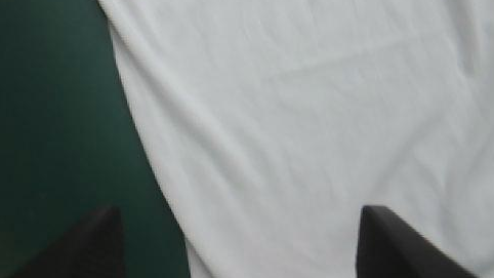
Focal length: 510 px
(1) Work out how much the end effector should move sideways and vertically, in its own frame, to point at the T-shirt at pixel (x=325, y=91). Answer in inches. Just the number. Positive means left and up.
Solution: [-2.4, -1.8]
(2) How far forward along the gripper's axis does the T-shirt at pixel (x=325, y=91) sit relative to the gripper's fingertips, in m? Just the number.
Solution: 0.243
